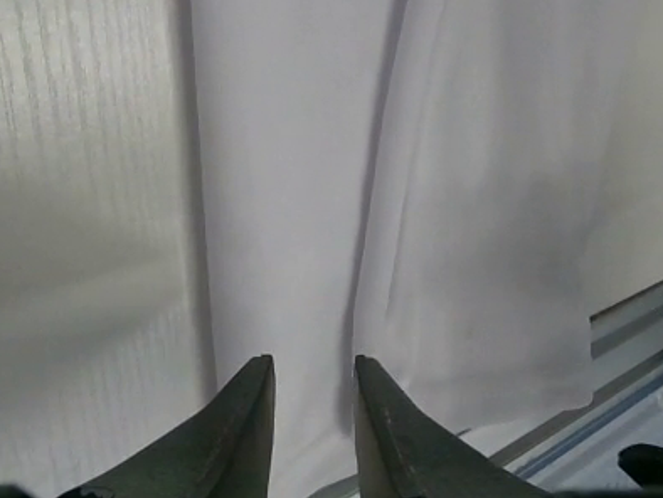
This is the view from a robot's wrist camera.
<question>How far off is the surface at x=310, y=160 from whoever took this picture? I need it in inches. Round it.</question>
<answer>7 inches.</answer>
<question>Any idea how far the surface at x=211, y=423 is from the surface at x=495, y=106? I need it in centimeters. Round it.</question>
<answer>16 centimeters.</answer>
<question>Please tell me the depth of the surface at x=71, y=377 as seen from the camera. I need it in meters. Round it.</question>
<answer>0.15 meters.</answer>
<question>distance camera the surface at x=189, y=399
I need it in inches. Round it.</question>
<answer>7 inches.</answer>
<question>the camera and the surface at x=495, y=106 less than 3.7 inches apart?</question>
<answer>No.</answer>
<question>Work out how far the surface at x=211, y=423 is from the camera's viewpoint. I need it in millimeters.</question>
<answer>99 millimeters.</answer>
